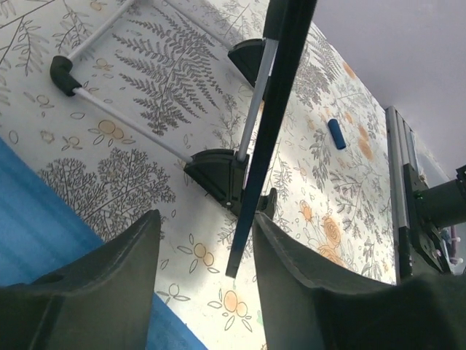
### Along the line the hand is pointing, how far ahead of the fingertips does the small blue pen cap at 333,124 lie in centimetres?
Roughly 24.6 cm.

### Which way to the small blue pen cap at 333,124 from the tool tip, left or right?
Right, as far as I can tell.

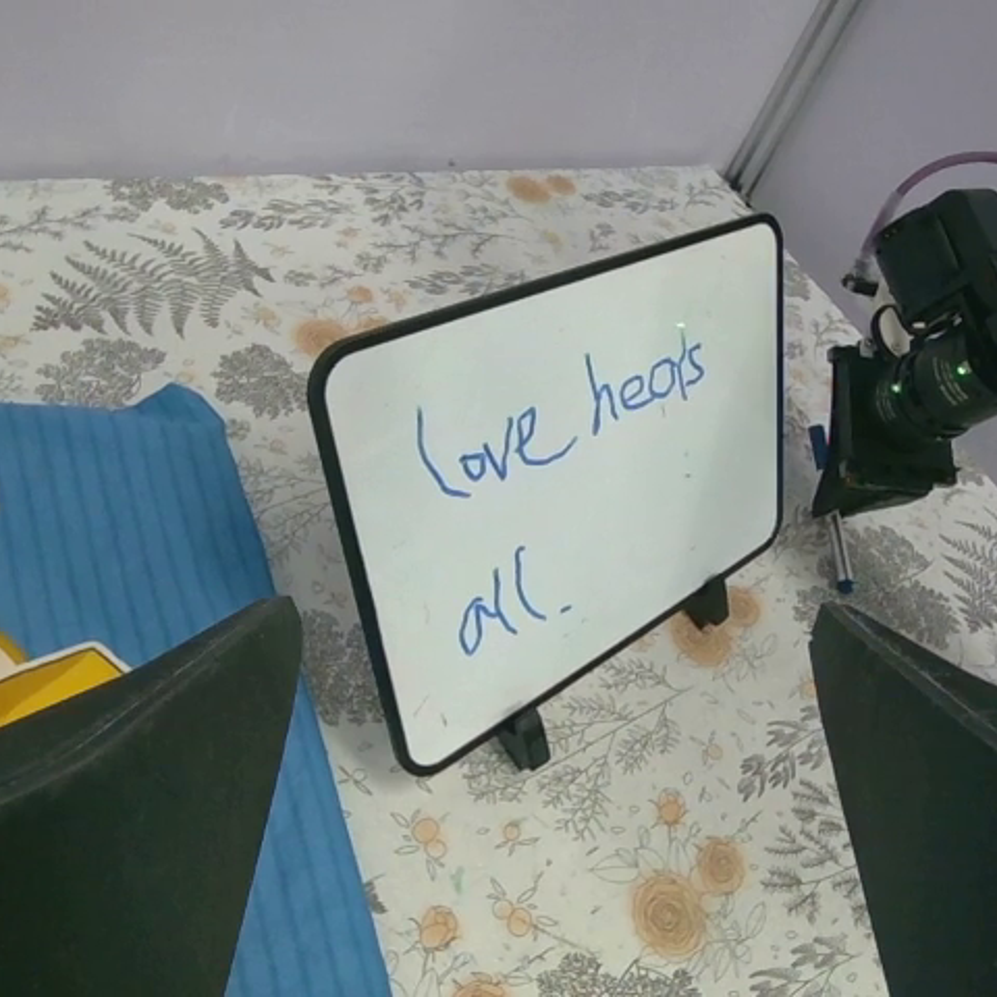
### Along the line the hand is pointing, how far ahead of the fingertips does the whiteboard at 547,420 lie in centimetres?
Roughly 21.5 cm.

### Which way to the whiteboard from the tool tip, left or right?
Left, as far as I can tell.

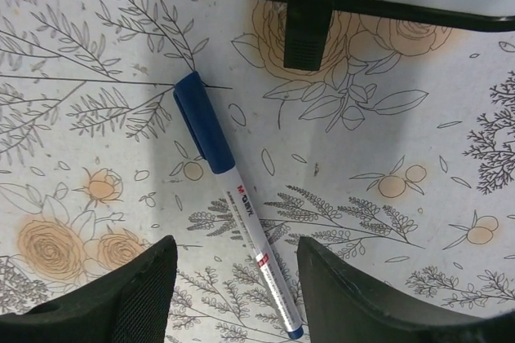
### Along the line the hand is pointing, how far ahead of the fingertips does the floral-print table cloth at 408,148 lie in centimetres?
Roughly 2.9 cm.

### Which way to the floral-print table cloth from the tool tip, left or right?
Right, as far as I can tell.

